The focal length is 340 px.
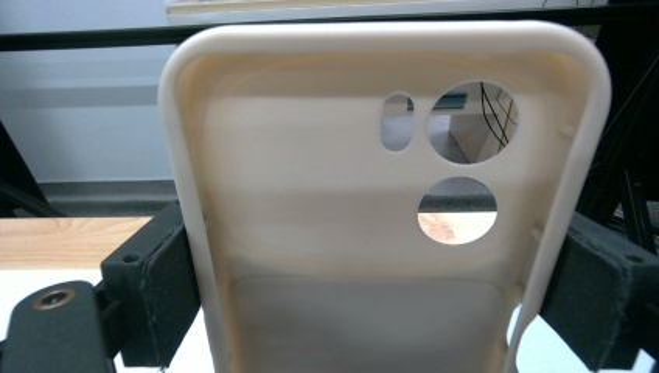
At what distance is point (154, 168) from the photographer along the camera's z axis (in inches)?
56.67

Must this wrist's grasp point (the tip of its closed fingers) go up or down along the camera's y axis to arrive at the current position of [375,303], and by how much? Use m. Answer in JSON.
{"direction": "down", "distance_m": 0.023}

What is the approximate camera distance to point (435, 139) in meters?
1.827

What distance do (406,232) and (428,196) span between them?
140.3 cm

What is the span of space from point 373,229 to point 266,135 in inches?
1.23

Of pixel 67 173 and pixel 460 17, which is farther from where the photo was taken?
pixel 67 173

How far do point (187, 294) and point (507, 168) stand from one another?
0.242 feet

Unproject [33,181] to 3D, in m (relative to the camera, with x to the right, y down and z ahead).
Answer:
(-1.060, -0.017, 1.203)

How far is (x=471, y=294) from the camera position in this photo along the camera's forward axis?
83 millimetres

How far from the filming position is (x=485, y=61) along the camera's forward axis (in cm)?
6.1

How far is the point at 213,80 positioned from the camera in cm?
6.2

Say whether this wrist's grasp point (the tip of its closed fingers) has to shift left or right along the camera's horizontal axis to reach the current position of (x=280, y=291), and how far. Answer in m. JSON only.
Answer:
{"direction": "left", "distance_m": 0.020}

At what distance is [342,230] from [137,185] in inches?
66.37

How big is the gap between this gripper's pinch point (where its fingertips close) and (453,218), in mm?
259

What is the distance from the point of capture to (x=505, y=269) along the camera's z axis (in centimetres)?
8.0

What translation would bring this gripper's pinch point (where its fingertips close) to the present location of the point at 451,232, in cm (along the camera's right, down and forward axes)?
(10.8, 3.8, 20.8)

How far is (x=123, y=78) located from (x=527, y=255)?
1450 mm

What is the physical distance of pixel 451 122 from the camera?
1837 mm

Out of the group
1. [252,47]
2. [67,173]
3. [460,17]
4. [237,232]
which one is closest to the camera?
[252,47]

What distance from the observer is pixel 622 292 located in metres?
0.060

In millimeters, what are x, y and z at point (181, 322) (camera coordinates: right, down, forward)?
(-31, 29, 71)

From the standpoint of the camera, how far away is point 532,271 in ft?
0.249

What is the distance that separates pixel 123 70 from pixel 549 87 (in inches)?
56.65

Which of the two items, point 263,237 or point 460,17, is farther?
point 460,17

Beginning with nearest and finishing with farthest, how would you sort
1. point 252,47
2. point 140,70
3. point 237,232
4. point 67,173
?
point 252,47 → point 237,232 → point 140,70 → point 67,173

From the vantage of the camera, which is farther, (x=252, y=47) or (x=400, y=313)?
(x=400, y=313)

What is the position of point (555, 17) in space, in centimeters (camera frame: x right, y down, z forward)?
(53.0, -39.3, 78.2)
